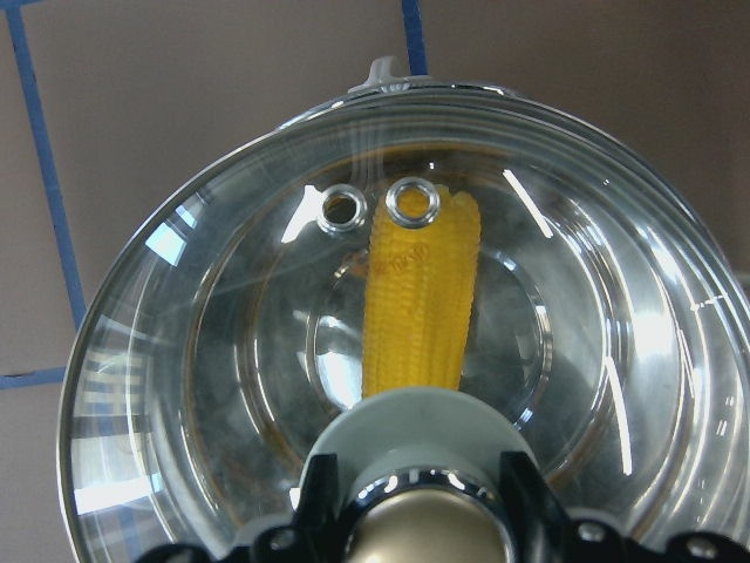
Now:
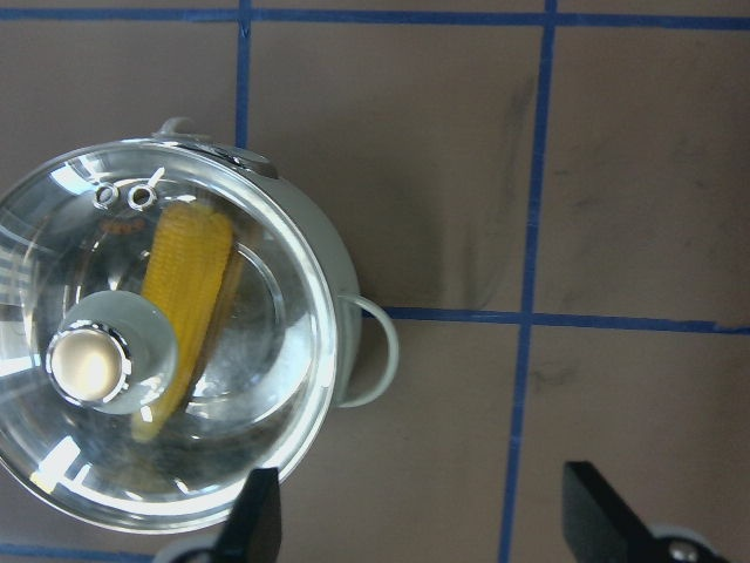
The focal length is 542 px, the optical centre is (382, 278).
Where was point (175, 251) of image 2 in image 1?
[418, 260]
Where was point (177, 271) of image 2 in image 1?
[426, 289]
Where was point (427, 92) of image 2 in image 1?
out of view
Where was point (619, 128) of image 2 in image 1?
out of view
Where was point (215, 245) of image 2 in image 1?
[467, 241]
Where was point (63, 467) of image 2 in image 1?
out of view
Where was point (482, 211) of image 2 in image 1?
out of view
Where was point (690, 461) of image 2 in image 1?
out of view
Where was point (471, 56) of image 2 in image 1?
out of view
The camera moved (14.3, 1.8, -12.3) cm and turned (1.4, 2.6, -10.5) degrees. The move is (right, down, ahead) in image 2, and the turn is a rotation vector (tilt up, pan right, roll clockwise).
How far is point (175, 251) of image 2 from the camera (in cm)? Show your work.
Same point in image 1: (418, 260)
Lens distortion: small
Without the rotation = (418, 260) rotated by (-1.4, -2.6, 10.5) degrees = (395, 278)
Shift in x = 395 - 175 = 220 px
Pixels from centre = 395 - 382 = 13 px
Depth = (focal length * move right - pixels from centre * move ahead) / shift = (542 * 14.3 - 13 * (-12.3)) / 220 = (7750.6 - (-159.9)) / 220 = 7910.5 / 220 = 36.0 cm
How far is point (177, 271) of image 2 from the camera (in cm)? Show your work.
Same point in image 1: (426, 289)
Lens distortion: small
Without the rotation = (426, 289) rotated by (-1.4, -2.6, 10.5) degrees = (398, 308)
Shift in x = 398 - 177 = 221 px
Pixels from centre = 398 - 382 = 16 px
Depth = (focal length * move right - pixels from centre * move ahead) / shift = (542 * 14.3 - 16 * (-12.3)) / 221 = (7750.6 - (-196.8)) / 221 = 7947.4 / 221 = 36.0 cm
